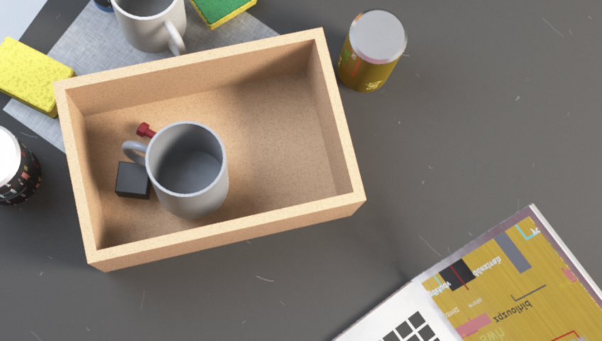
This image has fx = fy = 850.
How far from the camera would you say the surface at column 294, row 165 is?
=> 103.3 cm.
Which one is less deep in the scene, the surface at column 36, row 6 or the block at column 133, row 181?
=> The block at column 133, row 181.
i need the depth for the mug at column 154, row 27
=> 96.4 cm.
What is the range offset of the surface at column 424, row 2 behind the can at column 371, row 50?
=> 14.7 cm.
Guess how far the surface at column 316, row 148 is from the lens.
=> 103.9 cm.
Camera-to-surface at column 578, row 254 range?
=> 104.4 cm.
